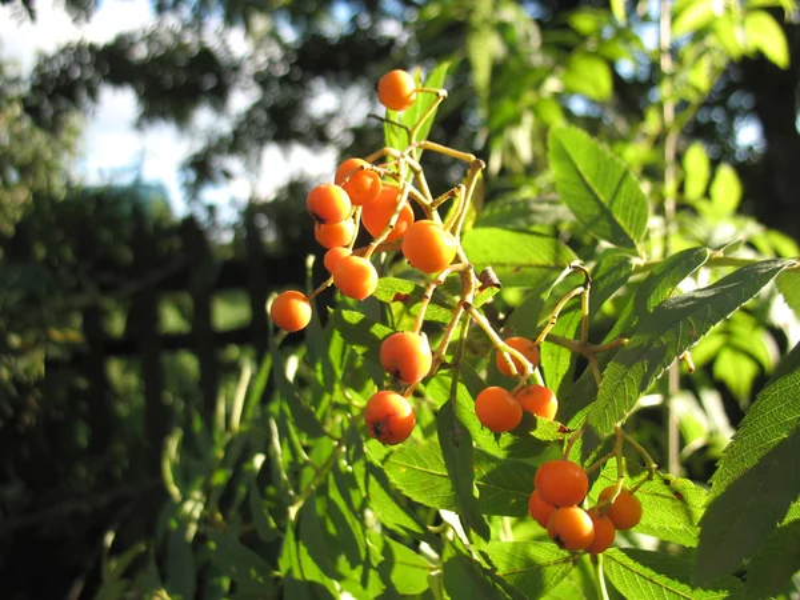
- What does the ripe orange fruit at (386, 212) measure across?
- 1.0 centimeters.
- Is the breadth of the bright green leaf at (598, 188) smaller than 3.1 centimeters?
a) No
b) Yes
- b)
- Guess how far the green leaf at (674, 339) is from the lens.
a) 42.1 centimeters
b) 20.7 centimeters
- b)
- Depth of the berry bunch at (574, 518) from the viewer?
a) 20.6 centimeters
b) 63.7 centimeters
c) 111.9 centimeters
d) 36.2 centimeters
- a)
